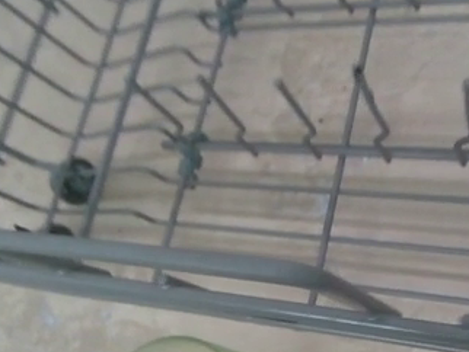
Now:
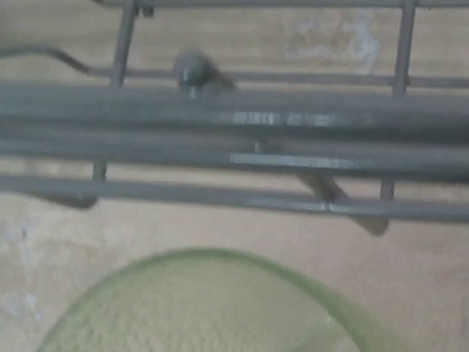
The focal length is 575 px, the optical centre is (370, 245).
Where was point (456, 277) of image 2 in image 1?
out of view
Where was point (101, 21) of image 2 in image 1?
[167, 188]
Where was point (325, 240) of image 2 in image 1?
[286, 331]
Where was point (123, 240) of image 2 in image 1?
[167, 324]
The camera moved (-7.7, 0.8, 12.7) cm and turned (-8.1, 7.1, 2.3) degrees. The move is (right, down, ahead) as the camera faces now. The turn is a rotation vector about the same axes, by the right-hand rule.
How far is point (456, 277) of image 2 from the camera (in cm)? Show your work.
Same point in image 1: out of view, so can't triangulate
Depth ~ 21.3 cm
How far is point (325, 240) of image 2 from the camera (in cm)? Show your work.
Same point in image 1: (286, 331)
Lens distortion: small
With the camera's turn undone = (286, 331) rotated by (8.1, -7.1, -2.3) degrees = (215, 255)
Parallax in x = 215 - 325 = -110 px
Pixels from centre = 215 - 370 = -155 px
Depth = (focal length * move right - pixels from centre * move ahead) / parallax = (575 * (-7.7) - (-155) * 12.7) / (-110) = (-4427.5 - (-1968.5)) / (-110) = -2459 / (-110) = 22.4 cm
